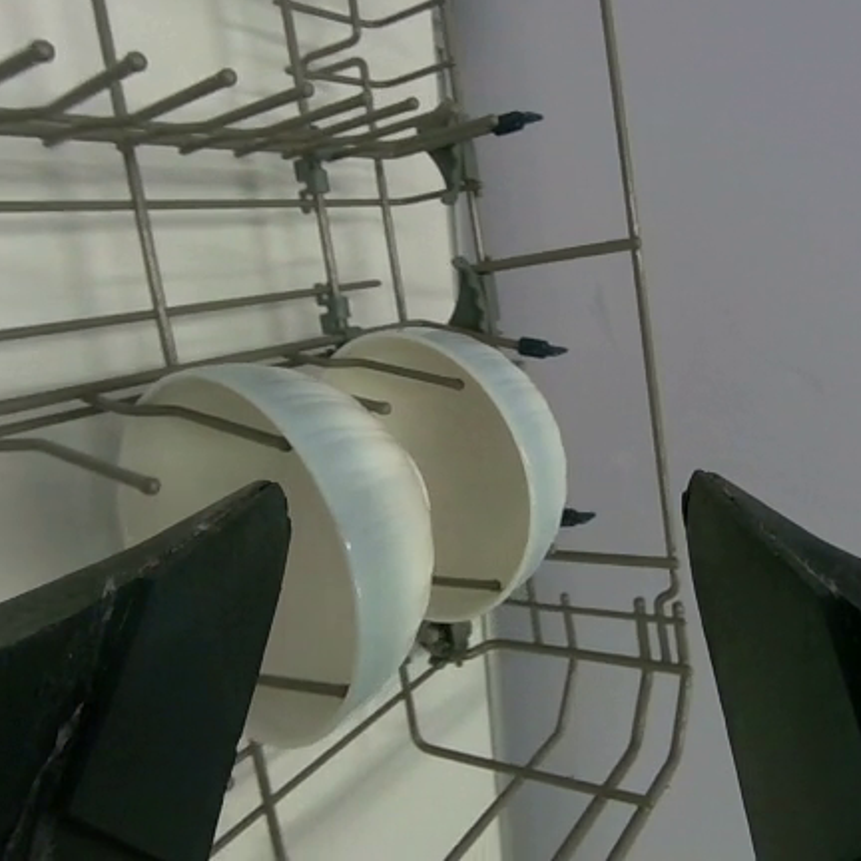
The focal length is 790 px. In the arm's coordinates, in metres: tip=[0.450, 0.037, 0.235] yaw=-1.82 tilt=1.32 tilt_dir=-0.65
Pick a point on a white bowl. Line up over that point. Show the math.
White bowl: pixel (485, 443)
Spot straight below the gripper: (13, 526)
Error right in the image ≈ 0.112 m
Error up in the image ≈ 0.032 m
Image right, in the arm's axes = (cos(yaw), sin(yaw)) = (cos(-1.82), sin(-1.82)) = (-0.247, -0.969)
Image up, in the arm's axes = (-sin(yaw), cos(yaw)) = (0.969, -0.247)
Move = error right × image right + error up × image up = 0.112 × (-0.247, -0.969) + 0.032 × (0.969, -0.247) = (0.003, -0.116) m
Goal = tip + move = (0.450, 0.037) + (0.003, -0.116) = (0.453, -0.079) m
Distance to move = √(0.003² + (-0.116)²) = 0.116 m
Lined up before the move (within 0.02 m)? 0.116 ≥ 0.02, so no
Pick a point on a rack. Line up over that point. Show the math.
Rack: pixel (2, 417)
Spot straight below the gripper: (13, 526)
Error right in the image ≈ -0.009 m
Error up in the image ≈ 0.034 m
Image right, in the arm's axes = (cos(yaw), sin(yaw)) = (cos(-1.82), sin(-1.82)) = (-0.247, -0.969)
Image up, in the arm's axes = (-sin(yaw), cos(yaw)) = (0.969, -0.247)
Move = error right × image right + error up × image up = -0.009 × (-0.247, -0.969) + 0.034 × (0.969, -0.247) = (0.035, 0.000) m
Goal = tip + move = (0.450, 0.037) + (0.035, 0.000) = (0.485, 0.037) m
Distance to move = √(0.035² + 0.000²) = 0.035 m
Lined up before the move (within 0.02 m)? 0.035 ≥ 0.02, so no
